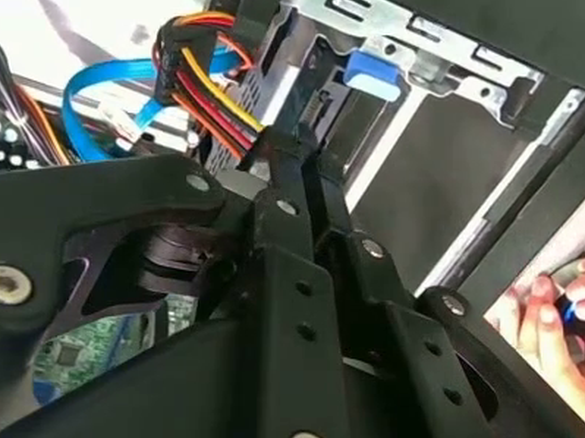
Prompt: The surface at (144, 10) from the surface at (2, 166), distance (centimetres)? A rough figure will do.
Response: Approximately 12 centimetres

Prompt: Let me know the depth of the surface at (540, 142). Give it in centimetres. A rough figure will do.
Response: Approximately 19 centimetres

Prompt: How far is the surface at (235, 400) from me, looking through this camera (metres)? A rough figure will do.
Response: Approximately 0.08 metres

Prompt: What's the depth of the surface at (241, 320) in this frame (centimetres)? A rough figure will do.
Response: Approximately 9 centimetres

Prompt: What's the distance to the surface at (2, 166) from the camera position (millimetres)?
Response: Approximately 322 millimetres

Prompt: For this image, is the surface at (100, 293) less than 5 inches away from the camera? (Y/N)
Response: Y

